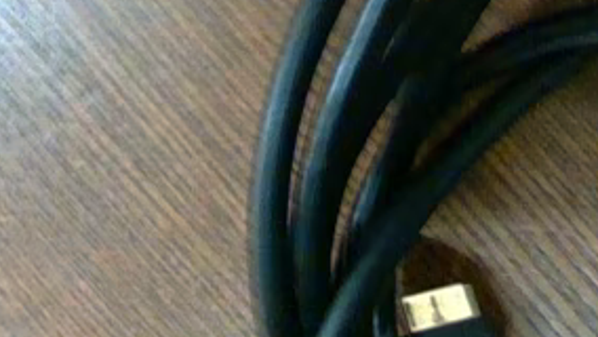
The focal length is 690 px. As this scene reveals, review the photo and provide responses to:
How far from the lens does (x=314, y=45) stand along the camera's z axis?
0.285 feet

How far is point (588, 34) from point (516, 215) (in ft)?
0.113

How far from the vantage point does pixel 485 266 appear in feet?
0.390

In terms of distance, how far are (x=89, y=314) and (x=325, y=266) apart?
0.065 metres

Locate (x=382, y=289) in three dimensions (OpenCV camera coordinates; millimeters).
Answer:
(12, 17, 98)

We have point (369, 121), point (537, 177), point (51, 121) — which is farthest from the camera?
point (51, 121)

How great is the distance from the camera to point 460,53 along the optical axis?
0.100m

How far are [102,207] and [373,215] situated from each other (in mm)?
61

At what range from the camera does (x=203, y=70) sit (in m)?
0.126

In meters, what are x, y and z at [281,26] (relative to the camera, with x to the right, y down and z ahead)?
(-0.003, -0.025, 0.121)

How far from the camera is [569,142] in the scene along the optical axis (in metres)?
0.112

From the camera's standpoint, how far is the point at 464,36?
93mm

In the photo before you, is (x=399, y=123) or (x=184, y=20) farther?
(x=184, y=20)

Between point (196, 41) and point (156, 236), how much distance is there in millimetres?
39

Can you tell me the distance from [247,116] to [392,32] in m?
0.044

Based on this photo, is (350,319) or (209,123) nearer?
(350,319)

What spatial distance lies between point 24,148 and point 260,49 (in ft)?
0.176

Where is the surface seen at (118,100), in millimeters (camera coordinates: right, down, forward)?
(-34, -13, 131)

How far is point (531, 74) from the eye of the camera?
101mm

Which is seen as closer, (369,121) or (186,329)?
(369,121)

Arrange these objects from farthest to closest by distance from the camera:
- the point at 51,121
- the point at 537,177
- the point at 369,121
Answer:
the point at 51,121, the point at 537,177, the point at 369,121

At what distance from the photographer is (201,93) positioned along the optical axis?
4.99 inches

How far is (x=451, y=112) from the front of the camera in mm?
105
